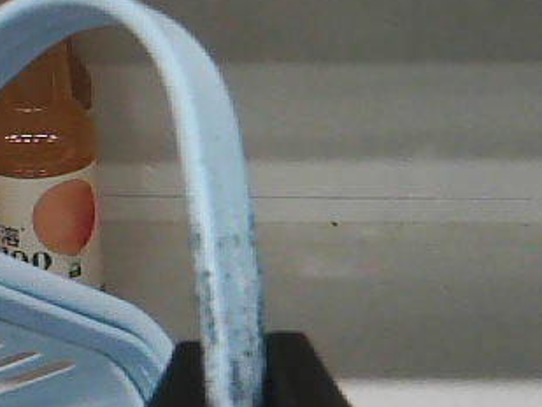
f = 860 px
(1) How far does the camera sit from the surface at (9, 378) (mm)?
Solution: 244 mm
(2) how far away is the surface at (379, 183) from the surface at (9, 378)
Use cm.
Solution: 45.3 cm
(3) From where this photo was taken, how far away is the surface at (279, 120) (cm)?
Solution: 64.3 cm
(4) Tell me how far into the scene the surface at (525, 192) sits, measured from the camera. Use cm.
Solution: 66.9 cm
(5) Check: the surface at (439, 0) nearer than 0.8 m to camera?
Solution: yes
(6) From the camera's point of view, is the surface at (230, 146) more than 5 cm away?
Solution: yes
